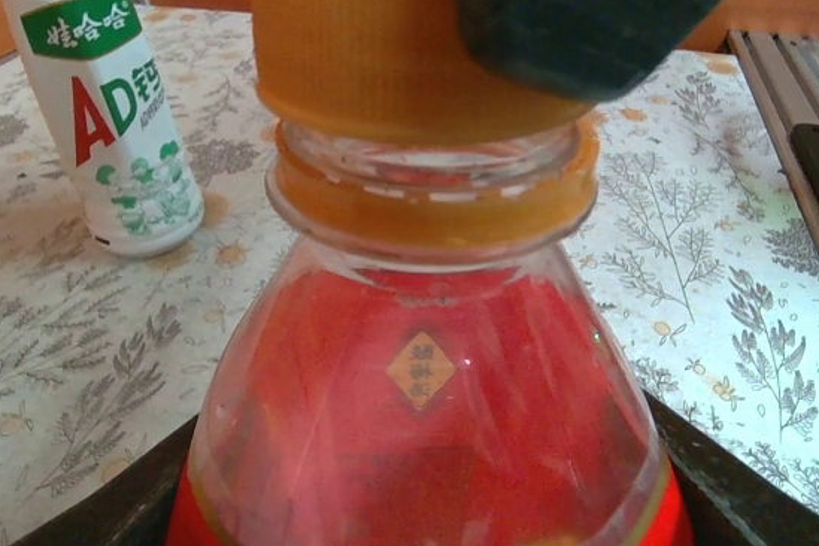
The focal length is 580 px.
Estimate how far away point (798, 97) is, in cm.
49.7
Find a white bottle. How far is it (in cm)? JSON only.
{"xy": [84, 48], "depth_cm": 26.9}
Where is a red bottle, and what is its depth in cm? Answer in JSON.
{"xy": [425, 409], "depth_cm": 6.1}
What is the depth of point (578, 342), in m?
0.070
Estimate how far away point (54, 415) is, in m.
0.265
